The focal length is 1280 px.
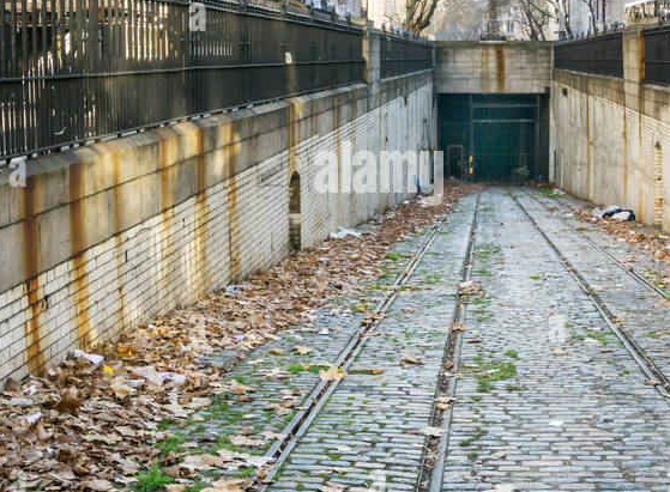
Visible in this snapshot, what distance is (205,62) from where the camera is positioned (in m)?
15.0

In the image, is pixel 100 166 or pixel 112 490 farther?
pixel 100 166

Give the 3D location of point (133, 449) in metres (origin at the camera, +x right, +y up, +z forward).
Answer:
(-1.23, -1.24, 7.91)

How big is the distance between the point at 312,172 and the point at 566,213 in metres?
13.4

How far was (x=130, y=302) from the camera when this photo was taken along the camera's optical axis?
11.0 m

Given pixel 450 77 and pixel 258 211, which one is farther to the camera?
pixel 450 77

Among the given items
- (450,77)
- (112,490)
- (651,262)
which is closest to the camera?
(112,490)

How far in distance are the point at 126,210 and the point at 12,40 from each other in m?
2.12

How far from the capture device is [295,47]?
21276 mm

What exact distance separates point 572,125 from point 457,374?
1390 inches

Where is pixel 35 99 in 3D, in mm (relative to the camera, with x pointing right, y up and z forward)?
(-2214, 1082, 9568)

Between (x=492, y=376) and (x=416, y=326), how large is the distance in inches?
112

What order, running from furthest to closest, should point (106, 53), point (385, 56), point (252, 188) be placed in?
1. point (385, 56)
2. point (252, 188)
3. point (106, 53)

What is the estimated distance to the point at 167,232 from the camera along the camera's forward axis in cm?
1225

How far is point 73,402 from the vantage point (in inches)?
328

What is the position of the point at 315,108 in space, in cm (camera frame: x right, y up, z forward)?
(-32, 232, 2164)

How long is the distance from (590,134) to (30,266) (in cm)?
3229

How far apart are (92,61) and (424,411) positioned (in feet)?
13.7

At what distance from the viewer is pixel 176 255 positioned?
12570mm

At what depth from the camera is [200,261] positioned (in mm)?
13536

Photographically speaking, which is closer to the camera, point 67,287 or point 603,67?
point 67,287

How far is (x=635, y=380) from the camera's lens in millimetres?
10266

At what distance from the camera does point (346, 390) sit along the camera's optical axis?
10049mm
